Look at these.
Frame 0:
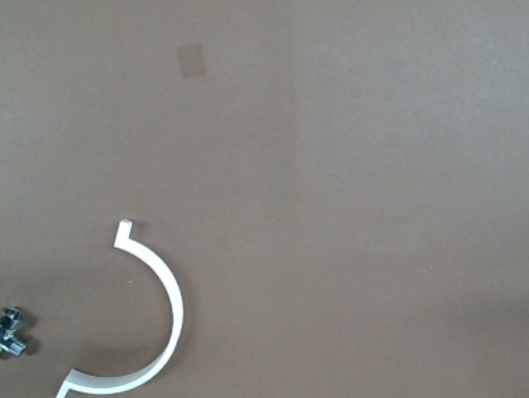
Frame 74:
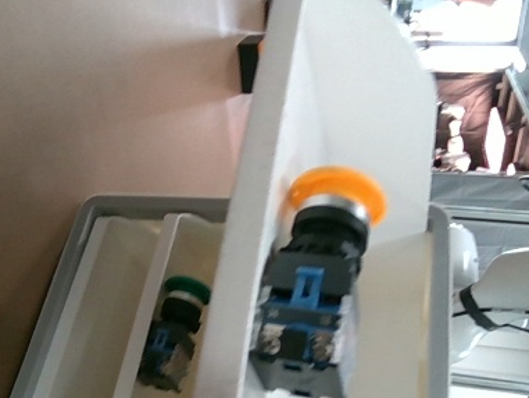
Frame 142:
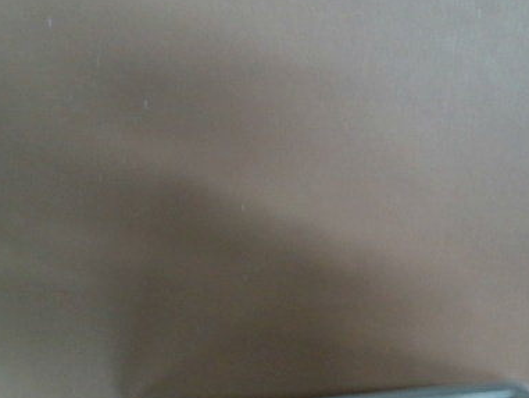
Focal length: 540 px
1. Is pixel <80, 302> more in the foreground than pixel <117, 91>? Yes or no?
no
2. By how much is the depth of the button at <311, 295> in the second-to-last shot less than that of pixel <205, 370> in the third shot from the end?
37.8 cm
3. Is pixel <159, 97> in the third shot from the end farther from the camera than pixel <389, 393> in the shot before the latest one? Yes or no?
yes
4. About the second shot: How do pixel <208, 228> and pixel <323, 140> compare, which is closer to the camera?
pixel <323, 140>
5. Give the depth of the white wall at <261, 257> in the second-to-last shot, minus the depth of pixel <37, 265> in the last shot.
-17.2 cm
